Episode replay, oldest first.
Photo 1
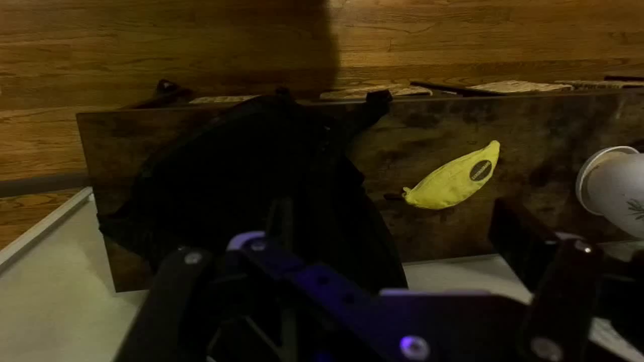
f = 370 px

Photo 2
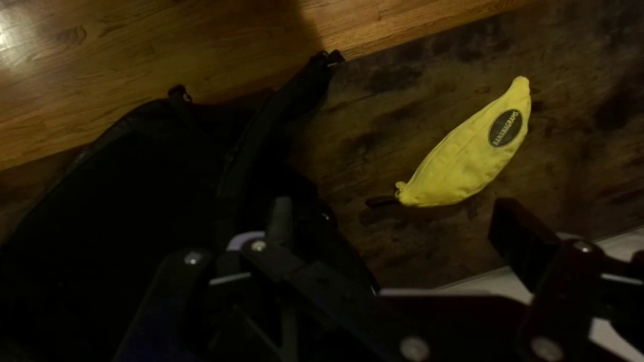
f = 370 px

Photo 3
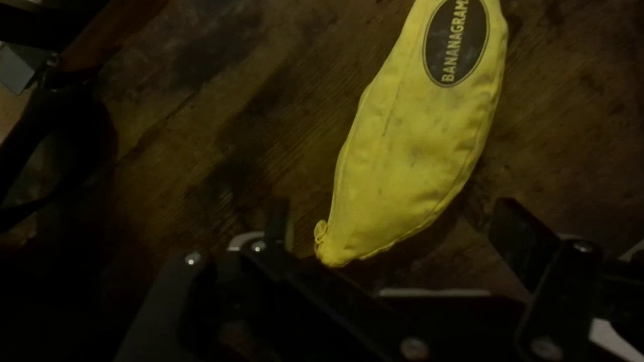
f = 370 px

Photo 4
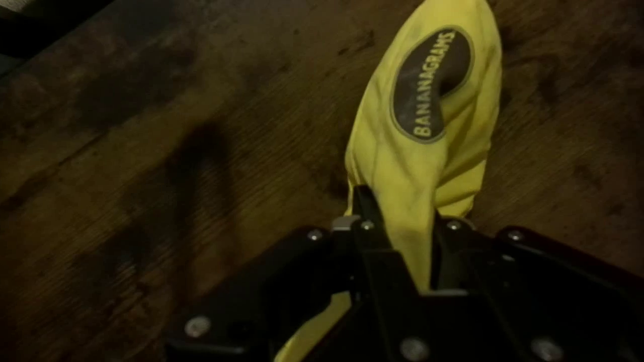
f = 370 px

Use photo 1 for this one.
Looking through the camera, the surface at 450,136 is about 73.6 centimeters away.
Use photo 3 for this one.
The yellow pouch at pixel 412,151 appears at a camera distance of 20.9 centimeters.
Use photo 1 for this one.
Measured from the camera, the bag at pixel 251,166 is 61.1 centimeters away.
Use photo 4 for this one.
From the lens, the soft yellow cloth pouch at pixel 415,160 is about 14.2 centimeters away.
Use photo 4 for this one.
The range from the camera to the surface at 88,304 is 20.4 centimeters.
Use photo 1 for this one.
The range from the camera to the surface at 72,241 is 101.8 centimeters.
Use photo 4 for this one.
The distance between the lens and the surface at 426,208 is 14.2 centimeters.
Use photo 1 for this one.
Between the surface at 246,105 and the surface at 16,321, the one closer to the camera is the surface at 246,105.
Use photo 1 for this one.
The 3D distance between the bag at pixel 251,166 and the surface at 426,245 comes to 43.0 centimeters.
